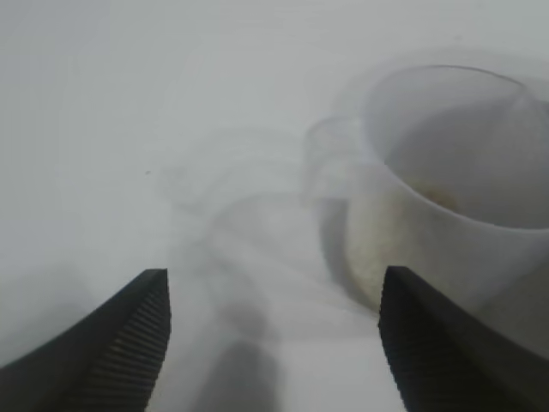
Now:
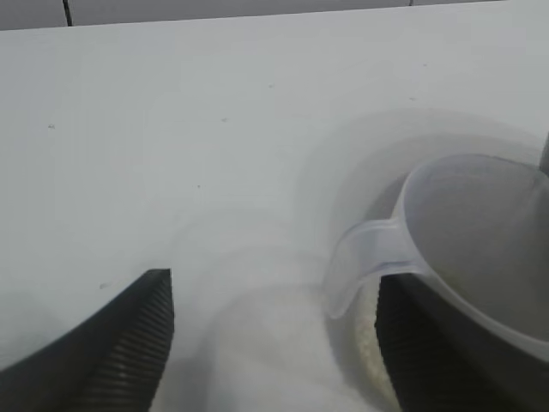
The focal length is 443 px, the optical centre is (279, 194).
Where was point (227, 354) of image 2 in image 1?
[230, 243]
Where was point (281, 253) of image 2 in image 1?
[296, 170]
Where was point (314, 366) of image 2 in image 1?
[304, 263]
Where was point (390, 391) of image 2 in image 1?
[367, 291]
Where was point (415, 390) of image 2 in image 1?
on the gripper
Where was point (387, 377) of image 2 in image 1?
[366, 278]
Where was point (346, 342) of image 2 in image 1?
[338, 249]
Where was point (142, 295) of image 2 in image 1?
on the gripper
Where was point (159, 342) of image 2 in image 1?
on the gripper
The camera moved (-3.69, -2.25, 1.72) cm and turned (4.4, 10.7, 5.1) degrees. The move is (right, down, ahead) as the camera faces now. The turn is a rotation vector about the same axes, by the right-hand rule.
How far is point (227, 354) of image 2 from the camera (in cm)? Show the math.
In image 1: (230, 243)
Lens distortion: small
Without the rotation = (230, 243) rotated by (-4.4, -10.7, -5.1) degrees = (149, 289)
Shift in x = 149 - 227 = -78 px
Pixels from centre = 149 - 279 = -130 px
Depth = (focal length · move right - pixels from centre · move ahead) / shift = (443 · (-3.69) - (-130) · 1.72) / (-78) = (-1634.67 - (-223.6)) / (-78) = -1411.07 / (-78) = 18.1 cm
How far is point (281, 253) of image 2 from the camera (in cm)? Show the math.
In image 1: (296, 170)
Lens distortion: small
Without the rotation = (296, 170) rotated by (-4.4, -10.7, -5.1) degrees = (212, 206)
Shift in x = 212 - 281 = -69 px
Pixels from centre = 212 - 279 = -67 px
Depth = (focal length · move right - pixels from centre · move ahead) / shift = (443 · (-3.69) - (-67) · 1.72) / (-69) = (-1634.67 - (-115.24)) / (-69) = -1519.43 / (-69) = 22.0 cm
